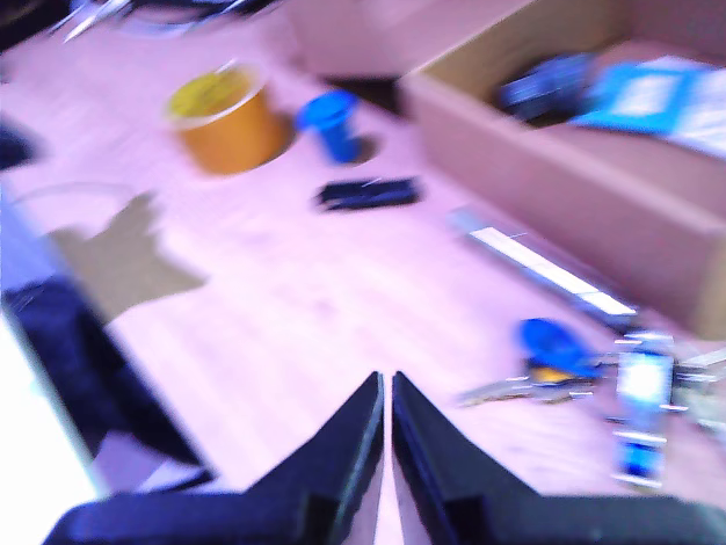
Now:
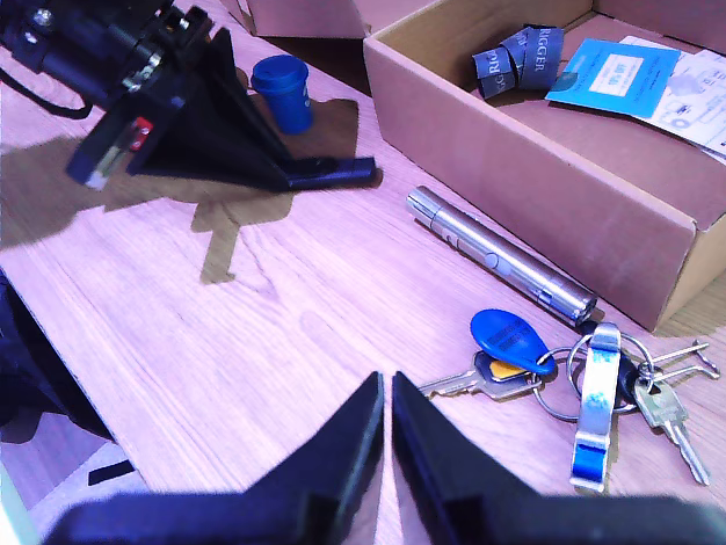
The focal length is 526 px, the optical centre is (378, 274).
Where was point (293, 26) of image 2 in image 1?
[342, 63]
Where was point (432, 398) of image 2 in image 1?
[484, 402]
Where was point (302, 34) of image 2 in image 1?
[351, 70]
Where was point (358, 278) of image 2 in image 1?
[408, 292]
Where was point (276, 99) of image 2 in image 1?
[325, 131]
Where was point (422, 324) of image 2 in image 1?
[471, 333]
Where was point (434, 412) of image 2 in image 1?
on the gripper
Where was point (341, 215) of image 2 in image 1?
[390, 234]
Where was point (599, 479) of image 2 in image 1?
[648, 476]
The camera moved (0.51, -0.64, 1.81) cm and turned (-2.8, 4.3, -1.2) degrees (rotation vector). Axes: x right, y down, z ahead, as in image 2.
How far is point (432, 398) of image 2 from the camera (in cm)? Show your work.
Same point in image 1: (484, 402)
Lens distortion: small
With the camera's turn undone = (484, 402) rotated by (2.8, -4.3, 1.2) degrees = (440, 375)
Disparity in y = 375 - 398 = -23 px
Pixels from centre = 375 - 274 = 101 px
Depth = (focal length * move down - pixels from centre * move ahead) / disparity = (526 * (-0.64) - 101 * 1.81) / (-23) = (-336.64 - 182.81) / (-23) = -519.45 / (-23) = 22.6 cm
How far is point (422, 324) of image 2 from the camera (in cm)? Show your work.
Same point in image 1: (471, 333)
Lens distortion: small
With the camera's turn undone = (471, 333) rotated by (2.8, -4.3, 1.2) degrees = (429, 308)
Disparity in y = 308 - 324 = -16 px
Pixels from centre = 308 - 274 = 34 px
Depth = (focal length * move down - pixels from centre * move ahead) / disparity = (526 * (-0.64) - 34 * 1.81) / (-16) = (-336.64 - 61.54) / (-16) = -398.18 / (-16) = 24.9 cm
